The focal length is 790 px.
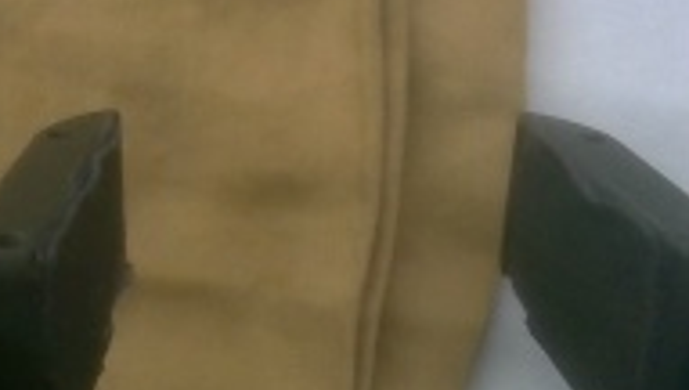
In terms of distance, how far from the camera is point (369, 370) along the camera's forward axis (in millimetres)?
100

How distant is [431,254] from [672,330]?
36 mm

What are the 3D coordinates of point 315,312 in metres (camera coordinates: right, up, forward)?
(-0.004, -0.015, 0.101)

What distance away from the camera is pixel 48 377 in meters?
0.069

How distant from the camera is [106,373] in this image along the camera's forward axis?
10.7 cm

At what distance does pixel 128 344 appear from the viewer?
108mm

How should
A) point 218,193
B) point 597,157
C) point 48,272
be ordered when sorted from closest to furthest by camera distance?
point 48,272 < point 597,157 < point 218,193

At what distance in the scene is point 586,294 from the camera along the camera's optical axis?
84mm

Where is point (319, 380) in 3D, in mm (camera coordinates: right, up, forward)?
(-3, -23, 100)

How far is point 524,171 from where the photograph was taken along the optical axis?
0.098 m

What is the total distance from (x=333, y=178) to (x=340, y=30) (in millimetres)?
22

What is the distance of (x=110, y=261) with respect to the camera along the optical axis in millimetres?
87

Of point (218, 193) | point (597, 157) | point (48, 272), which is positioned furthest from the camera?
point (218, 193)

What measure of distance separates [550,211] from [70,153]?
0.177 feet

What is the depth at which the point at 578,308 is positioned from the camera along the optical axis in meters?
0.085

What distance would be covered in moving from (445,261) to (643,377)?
0.033 m

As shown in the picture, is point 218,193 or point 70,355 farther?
point 218,193

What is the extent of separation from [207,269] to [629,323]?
0.054 m

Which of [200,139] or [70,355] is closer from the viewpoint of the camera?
[70,355]

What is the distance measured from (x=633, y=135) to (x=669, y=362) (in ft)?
0.229

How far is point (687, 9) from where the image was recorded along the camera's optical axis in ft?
0.463

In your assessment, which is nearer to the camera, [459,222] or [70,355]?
[70,355]

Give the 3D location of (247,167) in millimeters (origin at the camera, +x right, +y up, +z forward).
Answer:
(-14, 4, 109)
